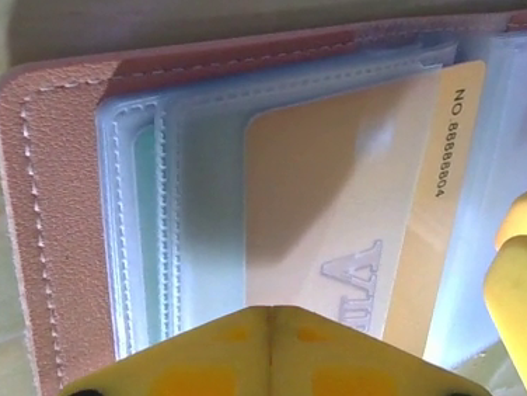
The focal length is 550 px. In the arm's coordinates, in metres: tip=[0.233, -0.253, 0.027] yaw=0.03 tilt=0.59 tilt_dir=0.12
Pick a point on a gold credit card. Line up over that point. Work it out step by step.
Gold credit card: pixel (356, 200)
Going straight down, the gripper lands at: (256, 284)
Gap right in the picture ≈ 0.022 m
Gap up in the picture ≈ 0.010 m
Picture right, in the arm's axes = (cos(yaw), sin(yaw)) = (cos(0.03), sin(0.03)) = (1.000, 0.030)
Picture up, in the arm's axes = (-sin(yaw), cos(yaw)) = (-0.030, 1.000)
Move = gap right · picture right + gap up · picture up = 0.022 · (1.000, 0.030) + 0.010 · (-0.030, 1.000) = (0.022, 0.011) m
New position = tip + move = (0.233, -0.253) + (0.022, 0.011) = (0.255, -0.242) m
Distance to move = √(0.022² + 0.011²) = 0.025 m
Already lined up (within 0.02 m)? 0.025 ≥ 0.02, so no
